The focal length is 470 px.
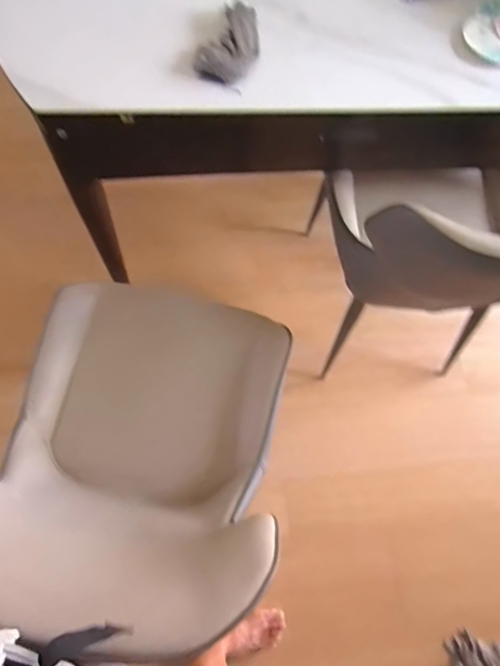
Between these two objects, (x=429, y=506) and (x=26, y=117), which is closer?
(x=429, y=506)

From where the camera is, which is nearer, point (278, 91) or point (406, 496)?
point (278, 91)

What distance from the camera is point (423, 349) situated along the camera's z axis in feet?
4.687

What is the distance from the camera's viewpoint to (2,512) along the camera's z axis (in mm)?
615

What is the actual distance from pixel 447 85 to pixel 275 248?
79.4cm

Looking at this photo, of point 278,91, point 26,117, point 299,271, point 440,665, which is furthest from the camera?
point 26,117

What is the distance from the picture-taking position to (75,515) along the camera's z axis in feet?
2.355

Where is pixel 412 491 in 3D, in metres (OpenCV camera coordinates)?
(0.435, 0.426, 1.267)

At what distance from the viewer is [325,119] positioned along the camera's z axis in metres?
0.823

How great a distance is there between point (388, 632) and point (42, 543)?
3.154ft

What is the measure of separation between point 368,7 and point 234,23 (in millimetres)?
267

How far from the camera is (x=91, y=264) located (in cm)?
145.6

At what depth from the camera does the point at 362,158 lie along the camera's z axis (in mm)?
937

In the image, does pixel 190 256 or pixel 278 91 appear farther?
pixel 190 256

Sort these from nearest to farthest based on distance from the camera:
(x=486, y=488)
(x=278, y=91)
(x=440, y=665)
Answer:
(x=278, y=91), (x=440, y=665), (x=486, y=488)

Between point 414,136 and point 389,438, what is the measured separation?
31.10 inches

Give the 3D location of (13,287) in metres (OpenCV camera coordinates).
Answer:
(-0.721, -0.139, 1.428)

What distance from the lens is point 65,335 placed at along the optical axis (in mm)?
898

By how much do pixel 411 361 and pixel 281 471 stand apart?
517 millimetres

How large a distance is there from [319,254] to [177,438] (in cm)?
83.7

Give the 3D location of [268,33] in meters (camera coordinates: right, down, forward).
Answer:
(0.033, -0.527, 0.836)

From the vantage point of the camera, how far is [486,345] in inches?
54.93

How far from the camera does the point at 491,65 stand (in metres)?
0.831
